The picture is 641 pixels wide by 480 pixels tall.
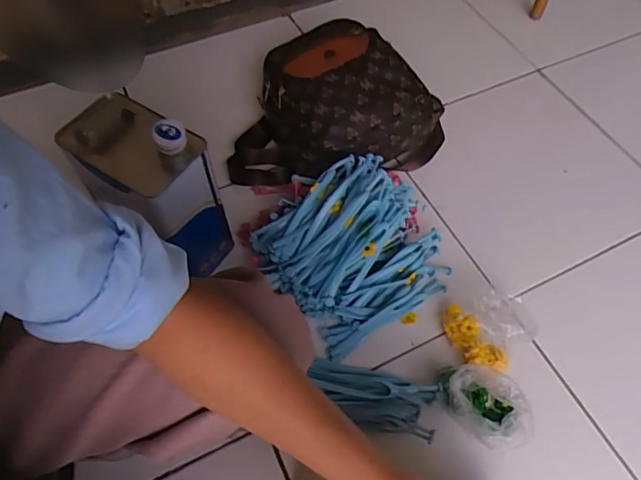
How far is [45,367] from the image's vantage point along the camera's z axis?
385 millimetres

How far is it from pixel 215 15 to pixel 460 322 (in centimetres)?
75.7

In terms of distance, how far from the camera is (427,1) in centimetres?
107.6

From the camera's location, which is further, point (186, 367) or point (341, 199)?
point (341, 199)

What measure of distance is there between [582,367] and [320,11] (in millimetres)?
854

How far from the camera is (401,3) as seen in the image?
3.487 ft

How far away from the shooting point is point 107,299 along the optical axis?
0.880 feet

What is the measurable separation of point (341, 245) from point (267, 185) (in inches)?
8.33

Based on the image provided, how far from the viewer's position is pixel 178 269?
0.308m

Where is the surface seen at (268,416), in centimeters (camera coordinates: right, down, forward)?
(-3.2, 10.9, 29.4)

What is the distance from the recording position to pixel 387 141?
2.465ft

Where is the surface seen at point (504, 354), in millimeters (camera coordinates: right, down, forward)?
(255, 160, 664)

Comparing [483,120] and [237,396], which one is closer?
[237,396]

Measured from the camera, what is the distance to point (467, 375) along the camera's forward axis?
23.80 inches

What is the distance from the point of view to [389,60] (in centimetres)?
76.2

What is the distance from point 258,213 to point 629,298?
627 millimetres

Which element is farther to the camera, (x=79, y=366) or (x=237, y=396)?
(x=79, y=366)

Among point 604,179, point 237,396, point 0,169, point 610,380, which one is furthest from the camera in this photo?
point 604,179

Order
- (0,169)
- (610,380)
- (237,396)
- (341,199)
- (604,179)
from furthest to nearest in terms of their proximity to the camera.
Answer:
(604,179) > (610,380) > (341,199) > (237,396) > (0,169)

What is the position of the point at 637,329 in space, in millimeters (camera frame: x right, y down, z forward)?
(513, 146, 777)

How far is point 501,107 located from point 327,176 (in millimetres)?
419

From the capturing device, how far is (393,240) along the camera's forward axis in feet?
2.469

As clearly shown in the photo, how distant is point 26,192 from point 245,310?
0.156 m
